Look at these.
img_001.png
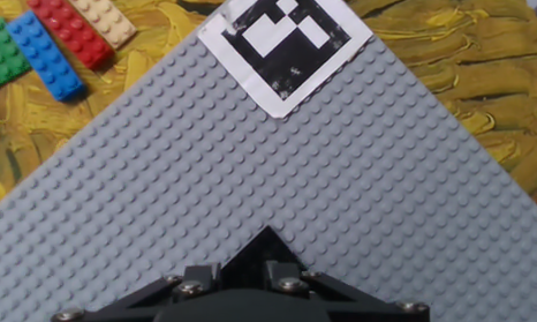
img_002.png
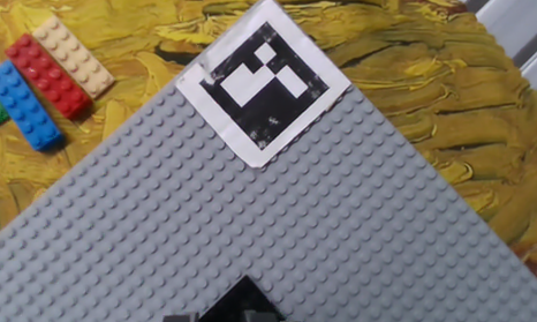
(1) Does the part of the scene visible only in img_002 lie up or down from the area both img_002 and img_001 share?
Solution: up
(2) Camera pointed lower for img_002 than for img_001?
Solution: no
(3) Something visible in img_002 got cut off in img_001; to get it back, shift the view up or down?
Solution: up
